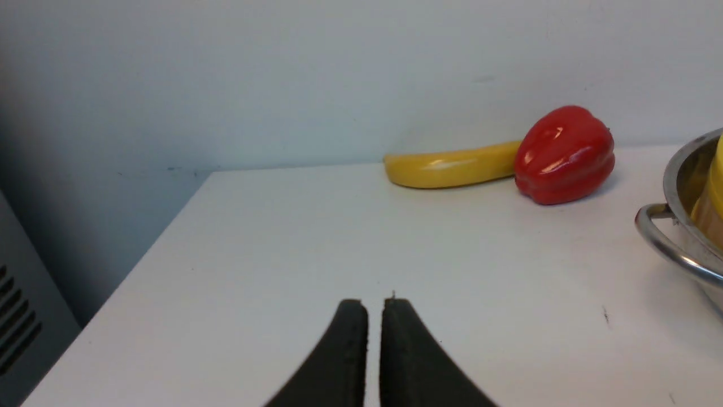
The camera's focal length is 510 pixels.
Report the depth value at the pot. 37 cm
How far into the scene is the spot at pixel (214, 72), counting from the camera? 56 cm
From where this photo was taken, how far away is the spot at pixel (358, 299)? 40 cm
